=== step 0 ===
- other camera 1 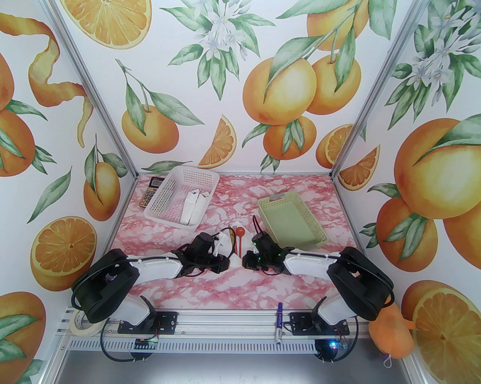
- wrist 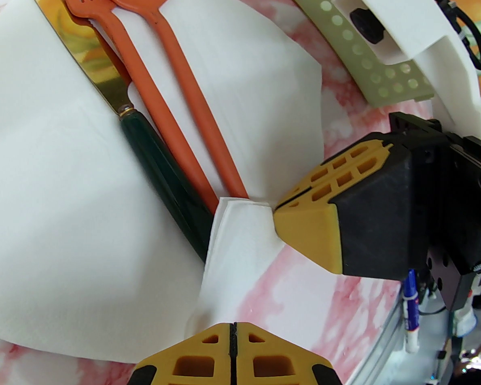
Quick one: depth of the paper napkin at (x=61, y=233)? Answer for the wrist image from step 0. The scene depth at the paper napkin at (x=61, y=233) is 3.1 inches.
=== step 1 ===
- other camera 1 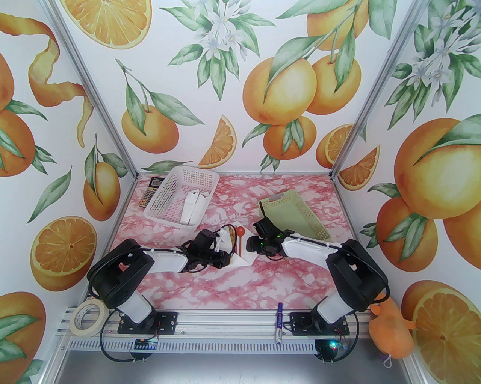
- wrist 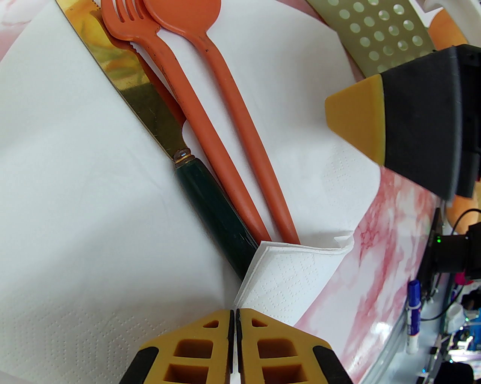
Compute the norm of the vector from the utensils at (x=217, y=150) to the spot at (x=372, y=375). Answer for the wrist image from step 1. Measured in 3D, the distance from the utensils at (x=217, y=150) to the spot at (x=372, y=375) is 11.1 inches.
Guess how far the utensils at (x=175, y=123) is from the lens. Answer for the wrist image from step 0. The depth of the utensils at (x=175, y=123) is 4.1 inches.
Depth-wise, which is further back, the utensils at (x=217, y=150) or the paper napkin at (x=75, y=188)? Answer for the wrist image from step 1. Of the pair the utensils at (x=217, y=150) and the paper napkin at (x=75, y=188), the one farther out is the utensils.
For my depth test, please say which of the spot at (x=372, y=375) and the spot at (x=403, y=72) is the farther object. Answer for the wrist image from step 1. Of the pair the spot at (x=372, y=375) and the spot at (x=403, y=72), the one farther out is the spot at (x=372, y=375).
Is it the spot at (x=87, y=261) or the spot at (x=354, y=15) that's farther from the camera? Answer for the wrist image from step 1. Ranking the spot at (x=87, y=261) and the spot at (x=354, y=15) by depth, the farther comes out as the spot at (x=354, y=15).
